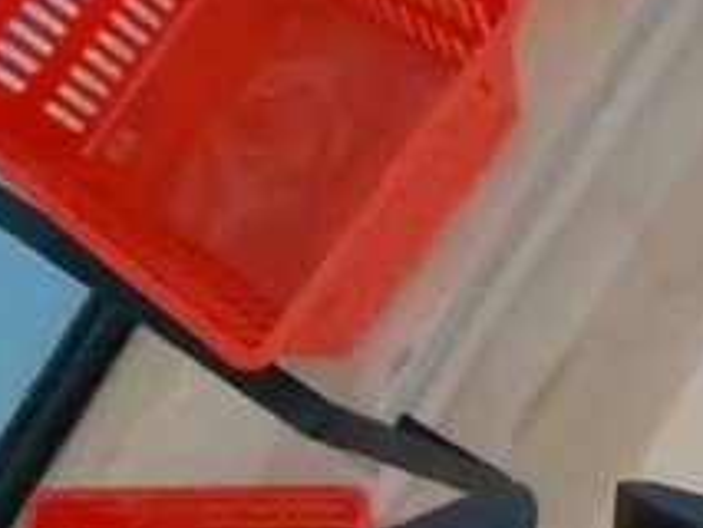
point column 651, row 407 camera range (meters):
0.414
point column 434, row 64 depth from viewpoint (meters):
0.315
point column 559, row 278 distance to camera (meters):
0.448
